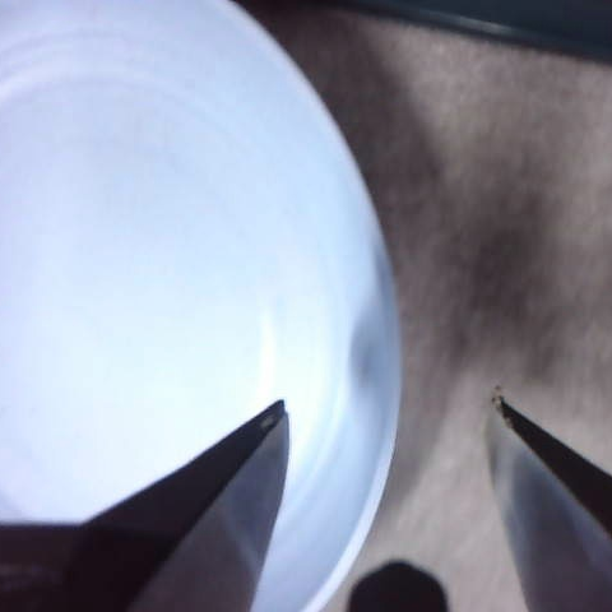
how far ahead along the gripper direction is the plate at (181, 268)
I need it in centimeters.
5.3 centimeters
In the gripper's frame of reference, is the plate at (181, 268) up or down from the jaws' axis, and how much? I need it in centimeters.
up by 2.2 centimeters
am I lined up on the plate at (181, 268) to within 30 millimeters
no
